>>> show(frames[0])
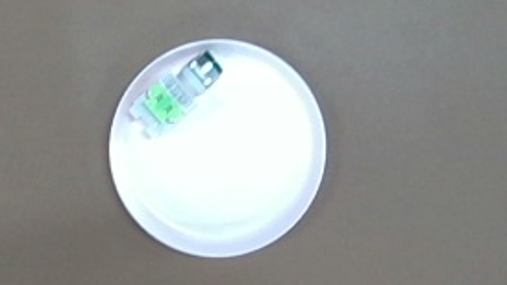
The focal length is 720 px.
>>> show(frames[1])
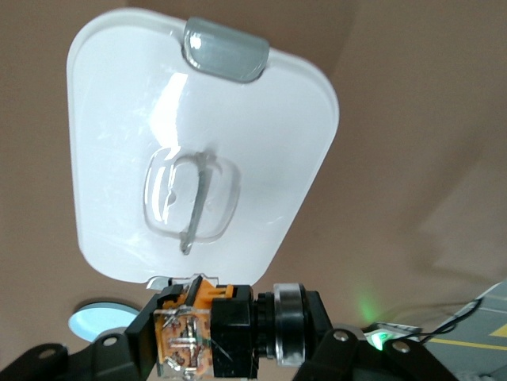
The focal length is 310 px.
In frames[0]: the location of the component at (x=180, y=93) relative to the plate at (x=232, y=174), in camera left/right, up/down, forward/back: 5 centimeters left, 7 centimeters up and 4 centimeters back
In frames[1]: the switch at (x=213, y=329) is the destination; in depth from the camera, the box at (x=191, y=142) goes closer
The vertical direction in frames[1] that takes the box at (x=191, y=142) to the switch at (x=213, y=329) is down.
